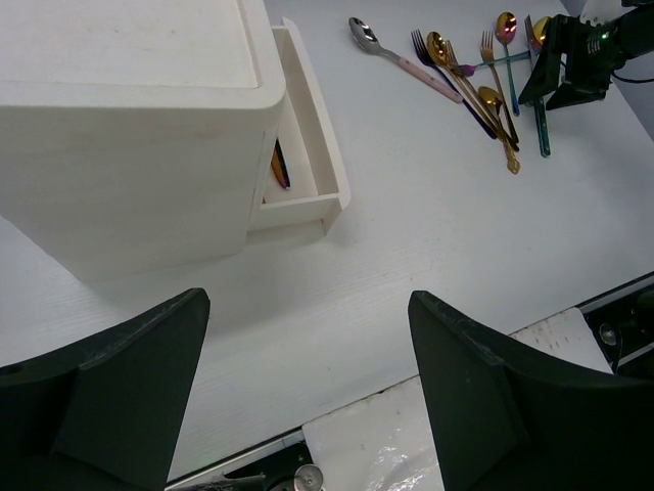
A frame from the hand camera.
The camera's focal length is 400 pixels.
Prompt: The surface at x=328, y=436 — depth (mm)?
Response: 410 mm.

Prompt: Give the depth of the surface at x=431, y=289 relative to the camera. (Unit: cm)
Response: 50 cm.

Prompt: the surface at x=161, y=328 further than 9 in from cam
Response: No.

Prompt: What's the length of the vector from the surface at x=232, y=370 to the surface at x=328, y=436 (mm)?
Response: 120 mm.

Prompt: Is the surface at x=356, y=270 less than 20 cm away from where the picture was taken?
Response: No.

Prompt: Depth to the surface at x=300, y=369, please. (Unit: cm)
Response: 43 cm.

